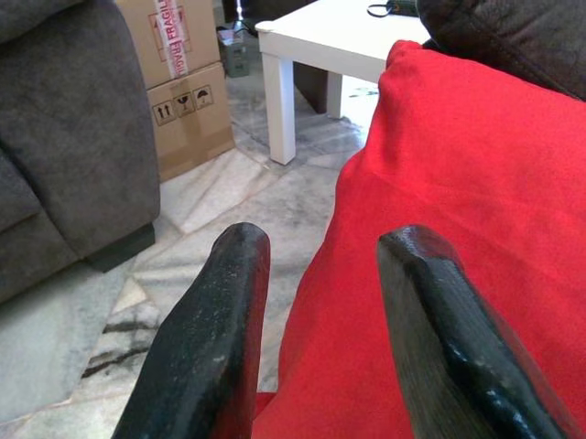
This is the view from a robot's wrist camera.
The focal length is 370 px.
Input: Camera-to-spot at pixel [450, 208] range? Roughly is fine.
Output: 25 cm
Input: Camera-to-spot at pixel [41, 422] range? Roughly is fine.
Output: 55 cm
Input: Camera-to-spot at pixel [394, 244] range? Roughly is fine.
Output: 9 cm
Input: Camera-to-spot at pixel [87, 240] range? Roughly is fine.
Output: 64 cm
